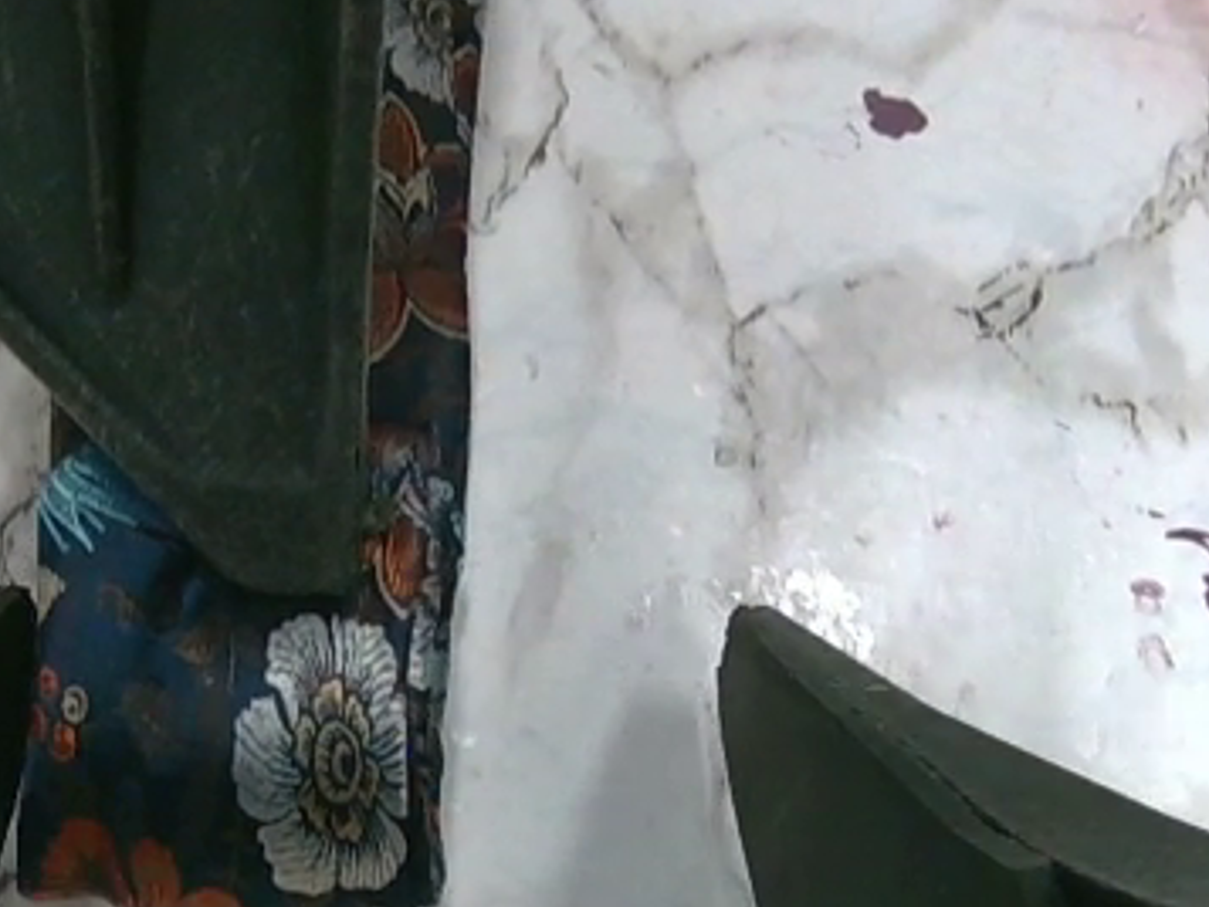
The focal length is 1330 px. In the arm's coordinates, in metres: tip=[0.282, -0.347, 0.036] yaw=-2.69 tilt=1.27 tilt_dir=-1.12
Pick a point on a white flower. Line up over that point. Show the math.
White flower: pixel (320, 746)
Going straight down, the gripper lands at: (365, 643)
Gap right in the picture ≈ -0.003 m
Gap up in the picture ≈ -0.015 m
Picture right, in the arm's axes = (cos(yaw), sin(yaw)) = (cos(-2.69), sin(-2.69)) = (-0.900, -0.436)
Picture up, in the arm's axes = (-sin(yaw), cos(yaw)) = (0.436, -0.900)
Move = gap right × picture right + gap up × picture up = -0.003 × (-0.900, -0.436) + (-0.015) × (0.436, -0.900) = (-0.004, 0.015) m
Target = tip + move = (0.282, -0.347) + (-0.004, 0.015) = (0.278, -0.332) m
Length of the move = √((-0.004)² + 0.015²) = 0.016 m
Lined up before the move (within 0.02 m)? 0.016 < 0.02, so yes
